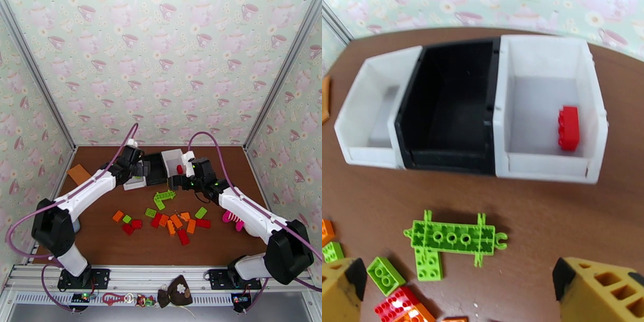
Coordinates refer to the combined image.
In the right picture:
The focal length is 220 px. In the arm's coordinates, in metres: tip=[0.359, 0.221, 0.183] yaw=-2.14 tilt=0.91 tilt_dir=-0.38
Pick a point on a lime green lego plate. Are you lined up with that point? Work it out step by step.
Lime green lego plate: pixel (455, 238)
Going straight down, the gripper lands at: (503, 260)
Offset right in the image ≈ -0.052 m
Offset up in the image ≈ 0.028 m
Image right, in the arm's axes = (cos(yaw), sin(yaw)) = (cos(-2.14), sin(-2.14)) = (-0.539, -0.842)
Image up, in the arm's axes = (-sin(yaw), cos(yaw)) = (0.842, -0.539)
Move = offset right · image right + offset up · image up = -0.052 · (-0.539, -0.842) + 0.028 · (0.842, -0.539) = (0.052, 0.029) m
New position = tip + move = (0.359, 0.221) + (0.052, 0.029) = (0.411, 0.250) m
Distance to move = √(0.052² + 0.029²) = 0.060 m
Lined up (within 0.02 m)? 0.060 ≥ 0.02, so no
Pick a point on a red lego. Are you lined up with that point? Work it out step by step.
Red lego: pixel (569, 127)
Going straight down, the gripper lands at: (503, 260)
Offset right in the image ≈ 0.093 m
Offset up in the image ≈ 0.142 m
Image right, in the arm's axes = (cos(yaw), sin(yaw)) = (cos(-2.14), sin(-2.14)) = (-0.539, -0.842)
Image up, in the arm's axes = (-sin(yaw), cos(yaw)) = (0.842, -0.539)
Move = offset right · image right + offset up · image up = 0.093 · (-0.539, -0.842) + 0.142 · (0.842, -0.539) = (0.069, -0.155) m
New position = tip + move = (0.359, 0.221) + (0.069, -0.155) = (0.428, 0.066) m
Distance to move = √(0.069² + (-0.155)²) = 0.170 m
Lined up (within 0.02 m)? 0.170 ≥ 0.02, so no
